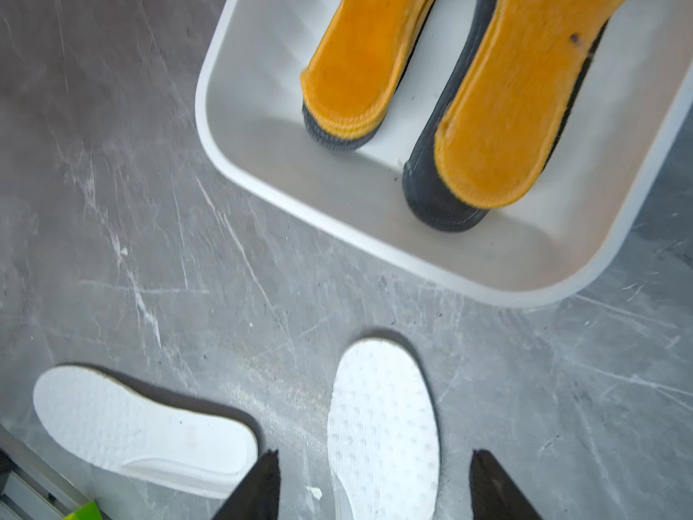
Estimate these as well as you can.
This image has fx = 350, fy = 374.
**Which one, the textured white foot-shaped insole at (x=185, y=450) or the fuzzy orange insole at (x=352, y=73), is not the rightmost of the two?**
the textured white foot-shaped insole

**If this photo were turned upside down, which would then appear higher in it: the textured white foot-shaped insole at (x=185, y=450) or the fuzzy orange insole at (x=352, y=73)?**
the textured white foot-shaped insole

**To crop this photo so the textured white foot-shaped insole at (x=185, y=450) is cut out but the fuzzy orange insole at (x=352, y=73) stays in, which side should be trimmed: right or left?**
left

